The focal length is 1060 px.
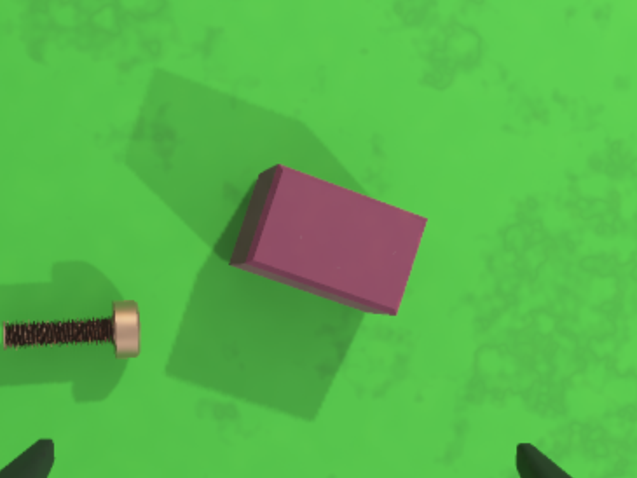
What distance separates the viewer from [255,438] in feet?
0.954

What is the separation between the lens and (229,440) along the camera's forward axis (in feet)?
0.948

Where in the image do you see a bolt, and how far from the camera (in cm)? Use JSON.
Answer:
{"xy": [84, 330], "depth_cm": 27.0}

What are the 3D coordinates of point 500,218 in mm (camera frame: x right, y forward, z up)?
(52, 311, 6)

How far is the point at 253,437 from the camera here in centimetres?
29.1

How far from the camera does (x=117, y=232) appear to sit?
28.4 centimetres

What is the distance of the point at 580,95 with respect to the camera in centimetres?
31.9

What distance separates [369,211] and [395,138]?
40 millimetres

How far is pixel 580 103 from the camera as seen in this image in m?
0.319

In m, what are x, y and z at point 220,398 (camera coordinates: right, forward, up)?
(-0.027, 0.289, -0.044)

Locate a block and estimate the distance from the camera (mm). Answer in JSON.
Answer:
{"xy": [328, 241], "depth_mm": 269}

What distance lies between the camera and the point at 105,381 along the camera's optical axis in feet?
0.923

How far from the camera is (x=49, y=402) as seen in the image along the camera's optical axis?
27.8 cm
